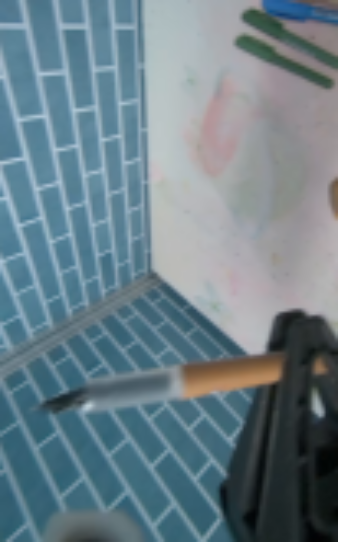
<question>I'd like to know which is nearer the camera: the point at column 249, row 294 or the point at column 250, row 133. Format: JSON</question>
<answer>{"result": "point at column 250, row 133"}</answer>
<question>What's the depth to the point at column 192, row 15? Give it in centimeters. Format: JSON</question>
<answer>{"result_cm": 37.6}</answer>
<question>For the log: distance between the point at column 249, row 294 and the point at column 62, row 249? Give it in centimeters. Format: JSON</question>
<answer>{"result_cm": 37.1}</answer>
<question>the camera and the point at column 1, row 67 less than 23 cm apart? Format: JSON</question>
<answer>{"result": false}</answer>
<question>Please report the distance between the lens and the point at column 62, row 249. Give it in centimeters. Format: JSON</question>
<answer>{"result_cm": 68.4}</answer>
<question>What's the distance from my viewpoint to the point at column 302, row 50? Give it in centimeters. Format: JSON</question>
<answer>{"result_cm": 28.9}</answer>
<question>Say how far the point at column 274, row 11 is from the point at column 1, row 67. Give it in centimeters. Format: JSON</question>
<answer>{"result_cm": 35.1}</answer>
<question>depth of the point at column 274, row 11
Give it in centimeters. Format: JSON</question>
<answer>{"result_cm": 28.6}</answer>
